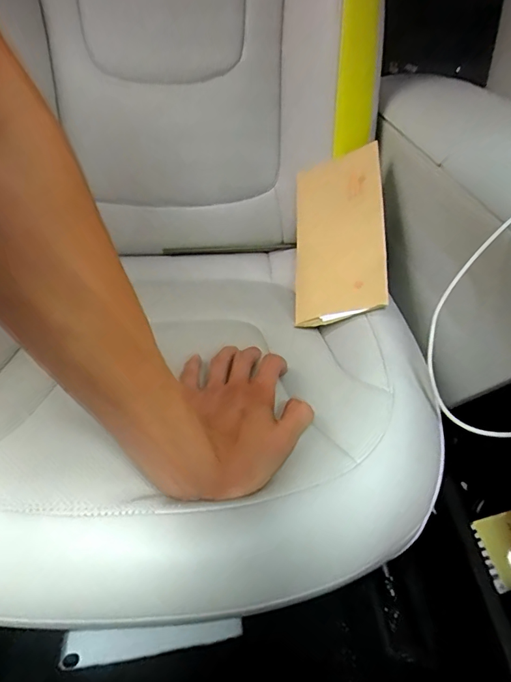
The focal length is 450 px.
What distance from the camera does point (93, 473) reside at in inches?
12.62

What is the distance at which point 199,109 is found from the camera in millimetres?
623

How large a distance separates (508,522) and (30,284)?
45.3cm

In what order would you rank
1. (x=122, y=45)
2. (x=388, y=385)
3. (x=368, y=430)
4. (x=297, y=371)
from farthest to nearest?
(x=122, y=45) > (x=297, y=371) > (x=388, y=385) > (x=368, y=430)

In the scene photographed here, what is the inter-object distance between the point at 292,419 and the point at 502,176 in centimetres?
26.4

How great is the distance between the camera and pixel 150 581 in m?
0.294

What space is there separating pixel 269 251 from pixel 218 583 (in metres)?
0.481

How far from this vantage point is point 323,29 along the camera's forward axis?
0.568 m

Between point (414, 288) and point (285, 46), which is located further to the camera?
point (285, 46)

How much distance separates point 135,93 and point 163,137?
6.4 cm

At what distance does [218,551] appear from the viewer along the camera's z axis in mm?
302

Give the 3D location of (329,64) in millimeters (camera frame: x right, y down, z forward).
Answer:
(94, -351, 575)

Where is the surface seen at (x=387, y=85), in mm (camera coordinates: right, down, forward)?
(177, -342, 606)

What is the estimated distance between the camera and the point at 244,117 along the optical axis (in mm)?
623

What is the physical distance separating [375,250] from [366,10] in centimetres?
31.4

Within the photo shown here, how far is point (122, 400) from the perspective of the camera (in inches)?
10.38

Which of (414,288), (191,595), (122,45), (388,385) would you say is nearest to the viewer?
(191,595)

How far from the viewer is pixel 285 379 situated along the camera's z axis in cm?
42.2

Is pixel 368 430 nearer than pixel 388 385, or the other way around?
pixel 368 430

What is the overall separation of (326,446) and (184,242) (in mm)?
409

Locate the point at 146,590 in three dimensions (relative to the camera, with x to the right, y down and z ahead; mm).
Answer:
(-70, 161, 293)

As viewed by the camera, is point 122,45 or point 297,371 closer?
point 297,371

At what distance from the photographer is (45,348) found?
0.781 ft
